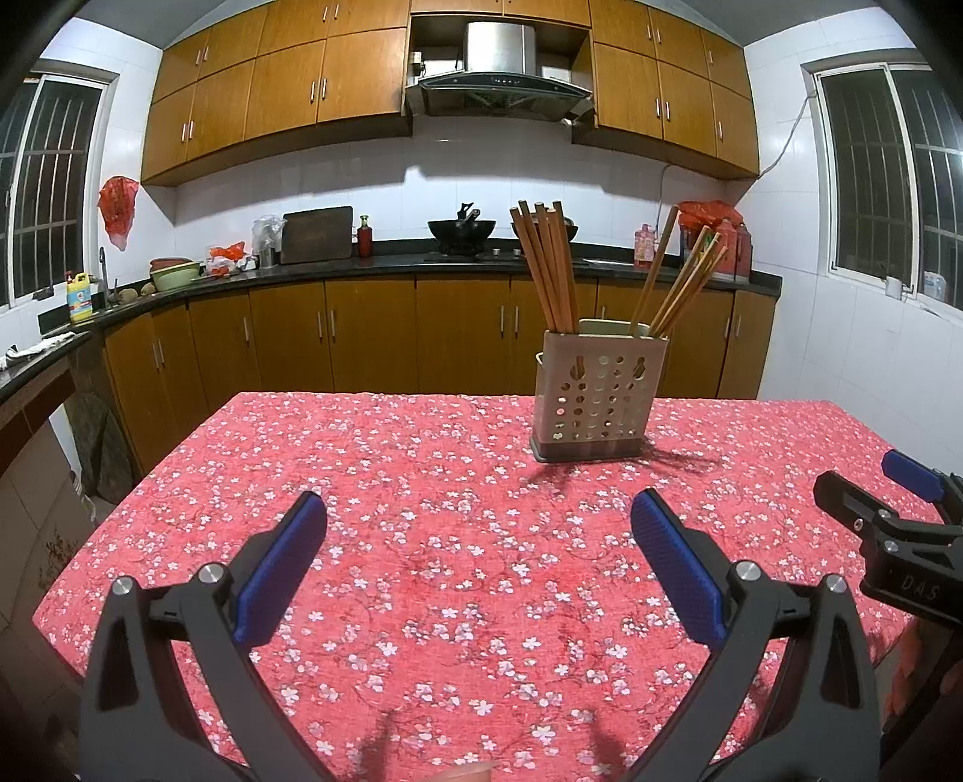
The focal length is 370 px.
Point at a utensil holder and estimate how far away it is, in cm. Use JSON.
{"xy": [596, 384], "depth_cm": 36.0}
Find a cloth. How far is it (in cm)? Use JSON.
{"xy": [479, 606], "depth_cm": 22.1}
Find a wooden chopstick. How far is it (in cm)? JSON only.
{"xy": [516, 215], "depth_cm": 26.7}
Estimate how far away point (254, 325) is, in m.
1.391
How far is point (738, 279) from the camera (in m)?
1.668
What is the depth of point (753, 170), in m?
1.425
